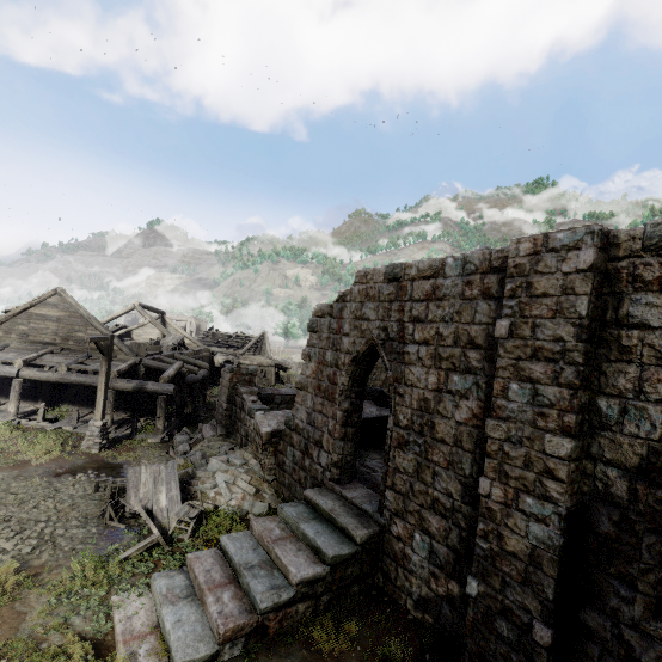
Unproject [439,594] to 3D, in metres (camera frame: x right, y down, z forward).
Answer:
(2.05, 5.03, 7.30)

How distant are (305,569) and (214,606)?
1812 millimetres

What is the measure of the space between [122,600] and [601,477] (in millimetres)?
8915

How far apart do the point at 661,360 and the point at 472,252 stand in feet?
11.4

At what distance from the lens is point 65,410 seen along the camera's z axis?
60.8 feet

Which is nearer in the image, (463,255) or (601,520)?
(601,520)

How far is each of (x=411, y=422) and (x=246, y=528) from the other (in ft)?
19.3

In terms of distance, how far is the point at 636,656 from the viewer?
192 inches

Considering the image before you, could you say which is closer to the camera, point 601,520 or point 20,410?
point 601,520

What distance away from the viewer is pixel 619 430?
5.28 meters

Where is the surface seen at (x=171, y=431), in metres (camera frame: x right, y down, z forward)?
(-7.87, 4.99, 18.51)

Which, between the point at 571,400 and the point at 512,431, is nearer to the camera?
the point at 571,400

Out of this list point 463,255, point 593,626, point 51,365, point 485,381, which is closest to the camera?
point 593,626

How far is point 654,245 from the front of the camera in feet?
17.0

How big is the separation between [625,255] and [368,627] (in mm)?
7868

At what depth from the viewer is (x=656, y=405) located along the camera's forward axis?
498 centimetres

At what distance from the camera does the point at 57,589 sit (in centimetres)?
746

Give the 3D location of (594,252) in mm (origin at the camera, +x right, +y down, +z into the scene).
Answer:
(3632, -1073, 5419)

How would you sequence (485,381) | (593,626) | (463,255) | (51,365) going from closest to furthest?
(593,626), (485,381), (463,255), (51,365)

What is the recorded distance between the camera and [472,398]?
7.19m

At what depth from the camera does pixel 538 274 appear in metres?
6.06

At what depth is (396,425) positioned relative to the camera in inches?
343

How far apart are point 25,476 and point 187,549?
7.16 meters
